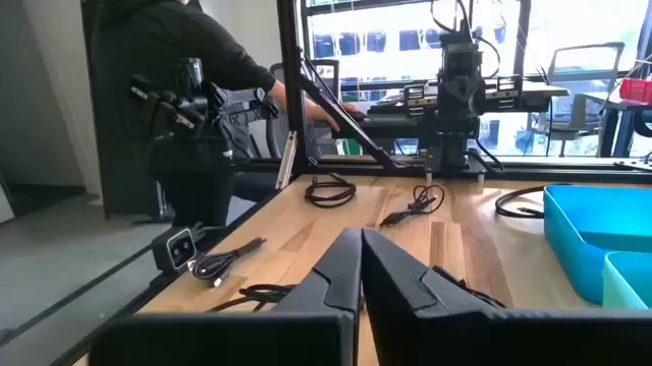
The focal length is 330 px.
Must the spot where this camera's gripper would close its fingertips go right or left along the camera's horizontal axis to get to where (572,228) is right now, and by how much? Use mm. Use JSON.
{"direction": "right", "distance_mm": 253}

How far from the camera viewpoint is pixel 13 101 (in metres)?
3.208

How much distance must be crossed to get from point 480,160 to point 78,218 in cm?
348.4

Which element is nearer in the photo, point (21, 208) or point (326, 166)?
point (326, 166)

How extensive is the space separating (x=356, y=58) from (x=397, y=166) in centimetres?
288.9

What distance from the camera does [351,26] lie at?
3285 mm

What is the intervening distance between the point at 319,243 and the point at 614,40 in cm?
345.1

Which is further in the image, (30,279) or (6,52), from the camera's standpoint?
(6,52)

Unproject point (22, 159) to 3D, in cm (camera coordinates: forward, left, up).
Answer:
(346.7, 328.4, 26.2)

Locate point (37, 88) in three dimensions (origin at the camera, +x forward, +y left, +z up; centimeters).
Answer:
(311.2, 281.2, 90.6)

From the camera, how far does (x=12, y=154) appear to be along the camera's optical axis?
3.463 meters

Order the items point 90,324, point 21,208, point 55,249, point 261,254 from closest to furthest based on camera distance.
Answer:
1. point 261,254
2. point 90,324
3. point 55,249
4. point 21,208

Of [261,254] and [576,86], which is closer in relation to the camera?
[261,254]

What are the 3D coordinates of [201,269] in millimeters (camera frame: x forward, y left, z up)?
(414, 165, -109)

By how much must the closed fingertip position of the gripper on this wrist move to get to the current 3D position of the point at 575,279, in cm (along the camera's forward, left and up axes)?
(25.1, -25.7, -8.7)

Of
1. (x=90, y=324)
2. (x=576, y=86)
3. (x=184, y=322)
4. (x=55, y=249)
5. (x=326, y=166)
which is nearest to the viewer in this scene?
(x=184, y=322)

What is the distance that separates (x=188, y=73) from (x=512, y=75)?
647 mm

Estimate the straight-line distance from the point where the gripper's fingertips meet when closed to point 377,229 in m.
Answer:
0.431

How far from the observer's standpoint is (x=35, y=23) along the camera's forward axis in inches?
112.66

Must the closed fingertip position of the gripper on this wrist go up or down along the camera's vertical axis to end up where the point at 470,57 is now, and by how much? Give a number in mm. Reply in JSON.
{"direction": "up", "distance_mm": 227}

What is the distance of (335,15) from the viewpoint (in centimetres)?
329.0

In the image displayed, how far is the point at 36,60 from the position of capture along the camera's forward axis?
2998 mm

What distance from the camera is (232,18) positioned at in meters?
3.065

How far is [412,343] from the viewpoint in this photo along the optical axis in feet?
0.198

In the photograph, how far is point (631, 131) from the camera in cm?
231.3

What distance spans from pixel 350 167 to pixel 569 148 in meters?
2.726

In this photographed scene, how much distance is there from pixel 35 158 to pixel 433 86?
172.18 inches
